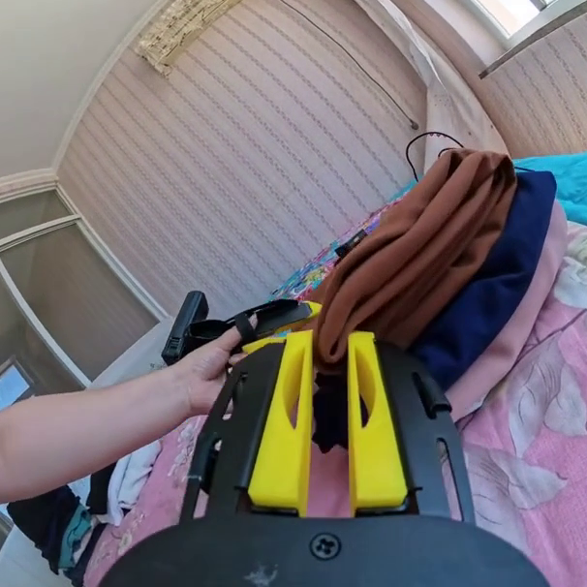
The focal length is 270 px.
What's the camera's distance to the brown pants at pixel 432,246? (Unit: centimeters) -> 13.0
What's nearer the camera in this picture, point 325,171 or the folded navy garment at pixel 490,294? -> folded navy garment at pixel 490,294
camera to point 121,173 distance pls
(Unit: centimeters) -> 176.6
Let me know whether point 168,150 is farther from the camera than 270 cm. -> No
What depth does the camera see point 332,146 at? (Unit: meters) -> 1.450
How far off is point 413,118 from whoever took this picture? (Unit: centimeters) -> 125.4
